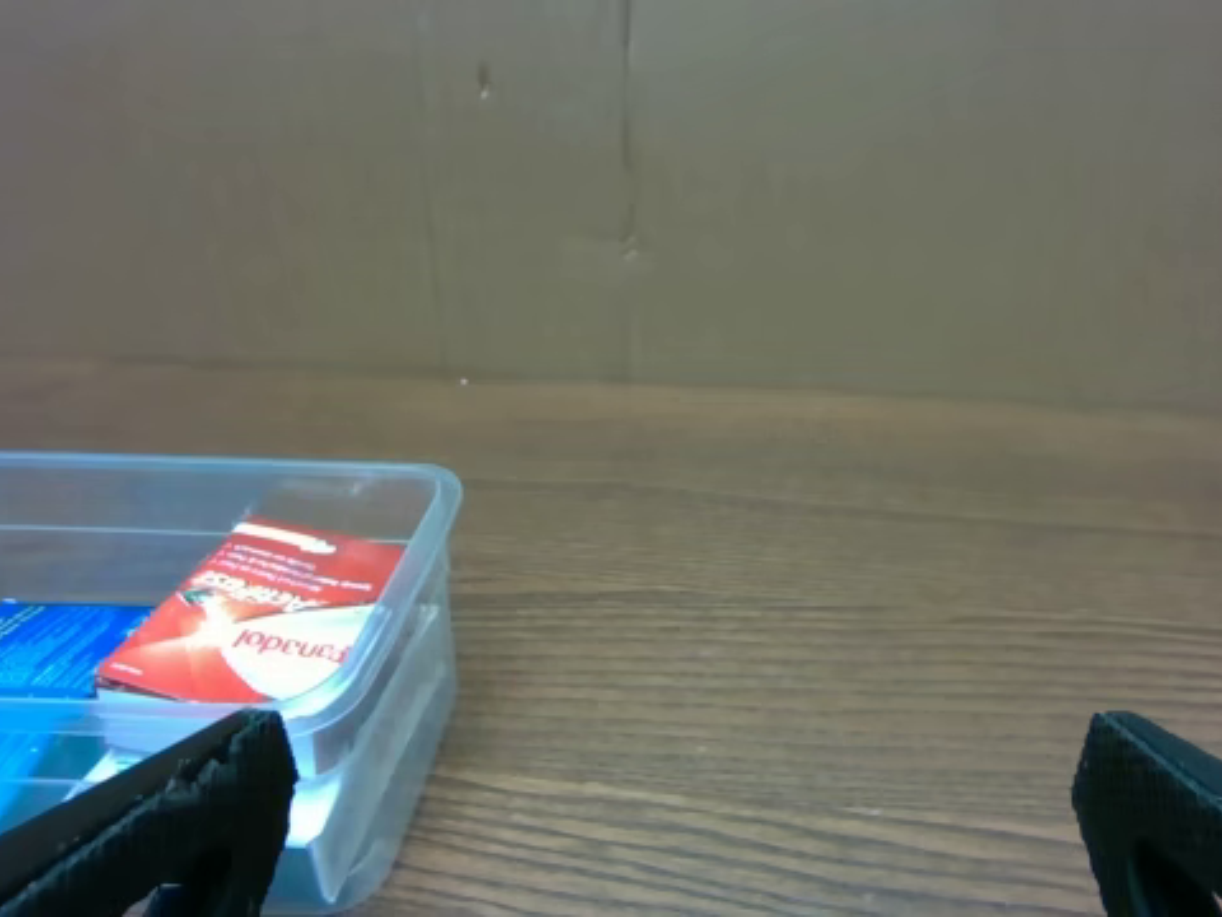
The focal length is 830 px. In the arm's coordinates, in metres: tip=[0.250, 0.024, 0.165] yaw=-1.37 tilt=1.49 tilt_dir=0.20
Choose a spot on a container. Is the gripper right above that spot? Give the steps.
Container: at (31, 526)
Where the gripper would land: below the image
Offset right in the image ≈ -0.272 m
Offset up in the image ≈ 0.219 m
Image right, in the arm's axes = (cos(yaw), sin(yaw)) = (cos(-1.37), sin(-1.37)) = (0.199, -0.980)
Image up, in the arm's axes = (-sin(yaw), cos(yaw)) = (0.980, 0.199)
Move = offset right * image right + offset up * image up = -0.272 * (0.199, -0.980) + 0.219 * (0.980, 0.199) = (0.160, 0.310) m
Goal = tip + move = (0.250, 0.024) + (0.160, 0.310) = (0.410, 0.334) m
Length of the move = sqrt(0.160^2 + 0.310^2) = 0.349 m
Lined up (within 0.02 m)? 0.349 >= 0.02, so no
